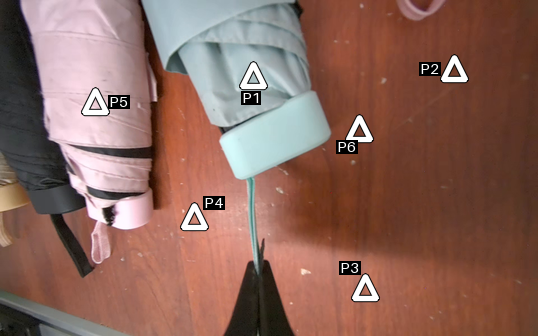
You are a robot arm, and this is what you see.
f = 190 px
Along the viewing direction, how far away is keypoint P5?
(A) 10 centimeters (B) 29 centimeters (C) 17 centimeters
A

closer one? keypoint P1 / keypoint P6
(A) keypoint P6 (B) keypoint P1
B

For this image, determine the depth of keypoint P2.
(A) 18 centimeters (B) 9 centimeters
B

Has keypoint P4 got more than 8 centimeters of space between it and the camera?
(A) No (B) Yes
B

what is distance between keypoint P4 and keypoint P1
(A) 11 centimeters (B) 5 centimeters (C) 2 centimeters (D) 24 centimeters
A

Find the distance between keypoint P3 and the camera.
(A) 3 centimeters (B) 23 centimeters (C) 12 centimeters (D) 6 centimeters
C

